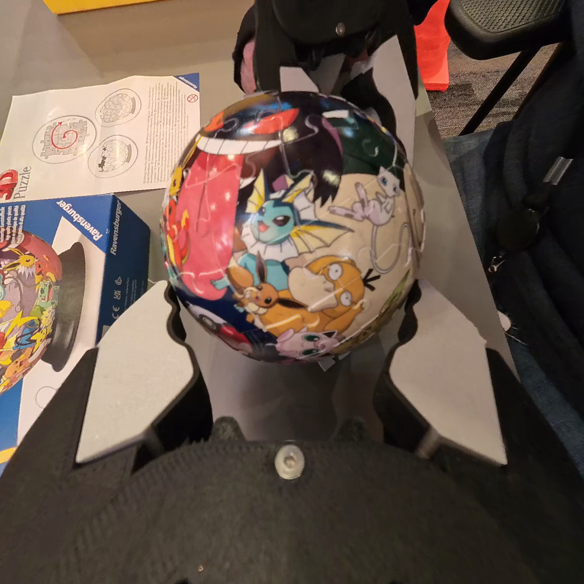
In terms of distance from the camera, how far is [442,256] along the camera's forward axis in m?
0.204

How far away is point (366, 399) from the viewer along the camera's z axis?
0.176 metres

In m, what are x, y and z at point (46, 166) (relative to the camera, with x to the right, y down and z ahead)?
(-0.245, -0.125, 0.245)

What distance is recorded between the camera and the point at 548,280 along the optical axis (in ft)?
0.565

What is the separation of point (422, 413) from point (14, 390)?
20.8cm

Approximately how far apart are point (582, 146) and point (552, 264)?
0.075m

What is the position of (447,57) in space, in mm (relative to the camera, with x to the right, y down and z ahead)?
(788, -1187, 1241)

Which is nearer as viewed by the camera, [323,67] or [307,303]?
[307,303]

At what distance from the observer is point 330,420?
0.173 meters

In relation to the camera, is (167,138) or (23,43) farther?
(23,43)

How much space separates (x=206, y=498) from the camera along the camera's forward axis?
0.145ft

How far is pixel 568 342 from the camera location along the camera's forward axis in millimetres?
166

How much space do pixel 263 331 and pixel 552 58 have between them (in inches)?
13.86

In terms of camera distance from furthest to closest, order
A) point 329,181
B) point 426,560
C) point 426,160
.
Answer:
point 426,160 → point 329,181 → point 426,560

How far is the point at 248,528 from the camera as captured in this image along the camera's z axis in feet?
0.134

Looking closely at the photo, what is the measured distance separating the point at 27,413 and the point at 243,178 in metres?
0.178

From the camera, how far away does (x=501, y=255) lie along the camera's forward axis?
198 mm
